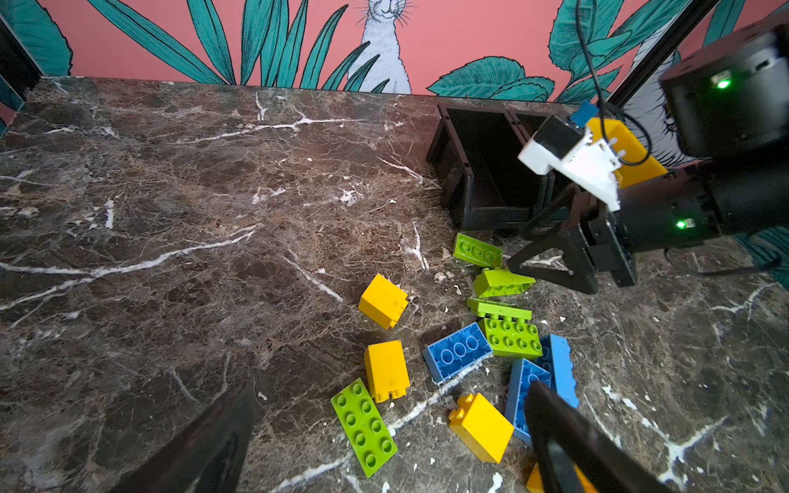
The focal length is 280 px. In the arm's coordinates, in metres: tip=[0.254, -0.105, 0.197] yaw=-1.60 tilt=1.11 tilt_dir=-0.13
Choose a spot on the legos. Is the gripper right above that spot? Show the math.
Legos: at (386, 369)
Where the gripper would land: (340, 433)
Error right in the image ≈ 0.036 m
Error up in the image ≈ 0.044 m
Image right, in the arm's axes = (cos(yaw), sin(yaw)) = (cos(-1.60), sin(-1.60)) = (-0.029, -1.000)
Image up, in the arm's axes = (-sin(yaw), cos(yaw)) = (1.000, -0.029)
Move = error right × image right + error up × image up = 0.036 × (-0.029, -1.000) + 0.044 × (1.000, -0.029) = (0.043, -0.037) m
New position = tip + move = (0.254, -0.105) + (0.043, -0.037) = (0.297, -0.142) m
Length of the move = √(0.043² + (-0.037)²) = 0.057 m
Lined up (within 0.02 m)? 0.057 ≥ 0.02, so no
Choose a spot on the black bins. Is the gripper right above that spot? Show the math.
Black bins: at (491, 216)
Where the gripper would land: (340, 433)
Error right in the image ≈ 0.179 m
Error up in the image ≈ 0.224 m
Image right, in the arm's axes = (cos(yaw), sin(yaw)) = (cos(-1.60), sin(-1.60)) = (-0.029, -1.000)
Image up, in the arm's axes = (-sin(yaw), cos(yaw)) = (1.000, -0.029)
Move = error right × image right + error up × image up = 0.179 × (-0.029, -1.000) + 0.224 × (1.000, -0.029) = (0.219, -0.185) m
New position = tip + move = (0.254, -0.105) + (0.219, -0.185) = (0.473, -0.290) m
Length of the move = √(0.219² + (-0.185)²) = 0.287 m
Lined up (within 0.02 m)? 0.287 ≥ 0.02, so no
